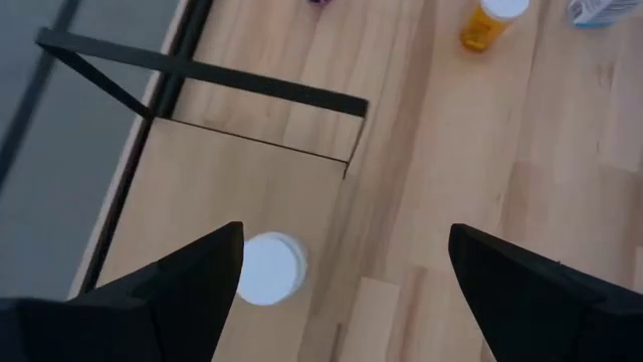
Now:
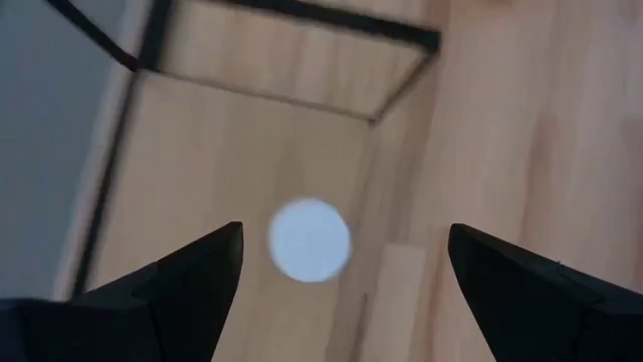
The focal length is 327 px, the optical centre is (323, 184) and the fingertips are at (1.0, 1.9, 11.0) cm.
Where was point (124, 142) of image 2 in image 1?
[138, 166]
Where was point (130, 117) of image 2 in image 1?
[144, 149]
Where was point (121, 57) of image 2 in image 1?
[138, 110]
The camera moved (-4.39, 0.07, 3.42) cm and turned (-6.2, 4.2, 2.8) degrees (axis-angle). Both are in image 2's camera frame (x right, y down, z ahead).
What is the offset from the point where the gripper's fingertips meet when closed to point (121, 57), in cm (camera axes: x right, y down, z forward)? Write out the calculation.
Match in image 1: (138, 110)
Lens distortion: small
With the camera's turn undone = (138, 110) rotated by (6.2, -4.2, -2.8) degrees = (94, 78)
Parallax in x = 94 - 121 = -27 px
Pixels from centre = 94 - 323 = -229 px
Depth = (focal length · move right - pixels from centre · move ahead) / parallax = (327 · (-4.39) - (-229) · 3.42) / (-27) = (-1435.53 - (-783.18)) / (-27) = -652.35 / (-27) = 24.2 cm
Right of the camera ≈ -15.2 cm
Down from the camera ≈ -9.5 cm
From the fingertips = (right, down, depth) - fingertips = (-15.2, -9.5, 24.2) - (1.0, 1.9, 11.0) = (-16.2, -11.4, 13.2) cm
Would the fingertips close on that exact spot? no
